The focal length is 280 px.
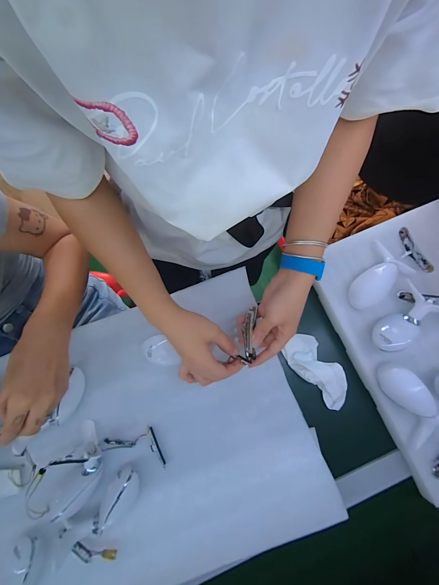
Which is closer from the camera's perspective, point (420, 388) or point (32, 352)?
point (32, 352)

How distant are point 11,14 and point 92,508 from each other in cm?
50.2

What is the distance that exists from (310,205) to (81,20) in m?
0.275

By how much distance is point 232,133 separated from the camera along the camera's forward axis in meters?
0.219

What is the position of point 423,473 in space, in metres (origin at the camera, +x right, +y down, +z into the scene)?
(0.293, 0.260, 0.402)

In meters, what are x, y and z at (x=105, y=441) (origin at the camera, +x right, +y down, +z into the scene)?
(-0.170, 0.223, 0.418)

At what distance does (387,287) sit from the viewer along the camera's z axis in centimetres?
42.8

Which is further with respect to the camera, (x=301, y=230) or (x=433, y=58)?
(x=301, y=230)

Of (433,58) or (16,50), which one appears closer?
(16,50)

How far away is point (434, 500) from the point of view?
39.5cm

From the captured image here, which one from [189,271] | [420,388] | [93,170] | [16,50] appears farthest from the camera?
[189,271]

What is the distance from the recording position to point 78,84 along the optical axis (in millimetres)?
156

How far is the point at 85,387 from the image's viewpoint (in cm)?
42.9

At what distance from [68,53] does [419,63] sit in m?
0.254

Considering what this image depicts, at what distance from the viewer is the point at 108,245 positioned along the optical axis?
335mm

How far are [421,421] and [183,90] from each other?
50.1cm

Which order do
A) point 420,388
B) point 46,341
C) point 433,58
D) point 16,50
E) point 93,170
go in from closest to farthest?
point 16,50, point 433,58, point 93,170, point 46,341, point 420,388

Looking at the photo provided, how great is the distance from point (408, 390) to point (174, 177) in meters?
0.425

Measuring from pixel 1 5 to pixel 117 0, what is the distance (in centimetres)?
5.4

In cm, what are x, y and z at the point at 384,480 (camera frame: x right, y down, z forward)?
(26.3, 30.0, 44.6)

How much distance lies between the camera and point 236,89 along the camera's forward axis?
7.46 inches

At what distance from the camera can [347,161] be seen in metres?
0.319

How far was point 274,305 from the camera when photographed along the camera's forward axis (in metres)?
0.373
